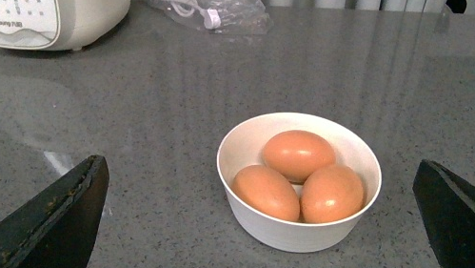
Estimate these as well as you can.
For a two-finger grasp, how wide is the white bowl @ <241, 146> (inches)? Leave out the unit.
4.5

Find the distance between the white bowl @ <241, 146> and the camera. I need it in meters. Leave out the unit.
0.313

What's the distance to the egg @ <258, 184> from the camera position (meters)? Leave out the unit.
0.265

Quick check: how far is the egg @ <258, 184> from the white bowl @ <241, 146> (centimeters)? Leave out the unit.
5.2

